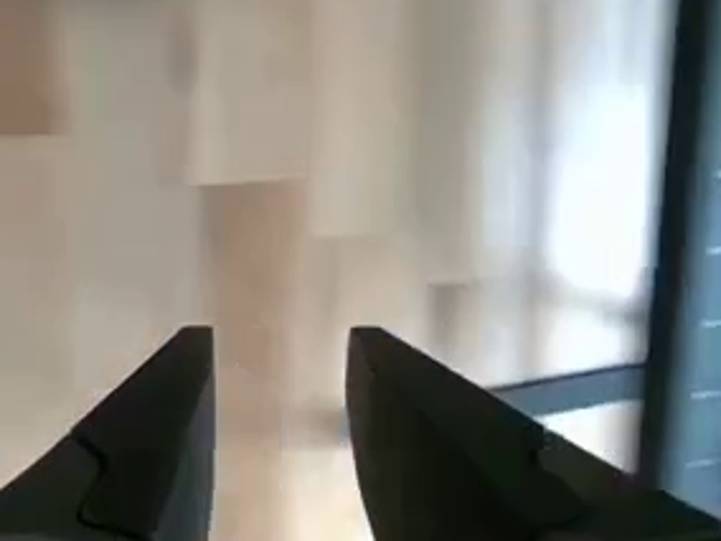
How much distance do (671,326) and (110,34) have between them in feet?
0.554

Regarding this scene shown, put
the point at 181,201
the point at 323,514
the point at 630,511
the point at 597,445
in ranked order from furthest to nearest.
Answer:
the point at 597,445 → the point at 323,514 → the point at 181,201 → the point at 630,511

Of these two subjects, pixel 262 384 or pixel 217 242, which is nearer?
pixel 217 242

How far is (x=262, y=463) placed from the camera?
30.1cm

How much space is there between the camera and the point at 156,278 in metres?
0.264

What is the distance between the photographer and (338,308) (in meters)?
0.302

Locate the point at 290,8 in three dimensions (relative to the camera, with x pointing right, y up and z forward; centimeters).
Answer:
(-2.3, 8.5, 26.5)

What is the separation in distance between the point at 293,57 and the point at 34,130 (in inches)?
3.47

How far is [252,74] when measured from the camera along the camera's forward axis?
0.264m

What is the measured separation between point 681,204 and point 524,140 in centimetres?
14.8

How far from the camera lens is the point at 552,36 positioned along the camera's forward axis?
12.64 inches

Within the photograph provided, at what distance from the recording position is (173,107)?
0.253 meters

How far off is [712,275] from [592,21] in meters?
0.174

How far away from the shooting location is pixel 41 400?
0.832 feet

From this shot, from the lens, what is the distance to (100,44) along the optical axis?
0.776 feet

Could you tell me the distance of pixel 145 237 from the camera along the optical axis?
25.9 centimetres

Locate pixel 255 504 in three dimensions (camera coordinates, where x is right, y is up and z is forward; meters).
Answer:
(-0.039, -0.085, 0.304)

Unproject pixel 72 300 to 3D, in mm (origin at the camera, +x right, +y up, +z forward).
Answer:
(-91, -10, 251)

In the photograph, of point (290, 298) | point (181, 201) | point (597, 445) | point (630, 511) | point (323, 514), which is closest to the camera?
point (630, 511)

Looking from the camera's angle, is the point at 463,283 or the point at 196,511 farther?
the point at 463,283

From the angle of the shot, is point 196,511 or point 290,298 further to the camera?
point 290,298

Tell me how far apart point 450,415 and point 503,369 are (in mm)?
271

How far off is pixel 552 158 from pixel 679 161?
0.154 m
